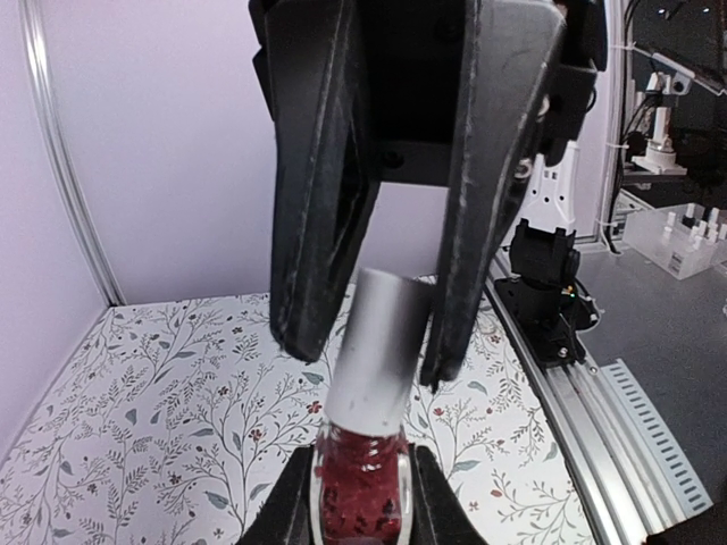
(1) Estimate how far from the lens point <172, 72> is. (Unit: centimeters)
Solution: 51.9 centimeters.
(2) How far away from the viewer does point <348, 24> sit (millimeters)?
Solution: 70 millimeters.
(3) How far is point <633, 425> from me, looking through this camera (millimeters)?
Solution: 329 millimeters.
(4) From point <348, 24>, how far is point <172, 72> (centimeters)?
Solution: 60.2 centimeters.
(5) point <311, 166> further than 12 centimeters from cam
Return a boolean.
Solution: False
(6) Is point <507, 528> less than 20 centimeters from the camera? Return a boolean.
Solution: False
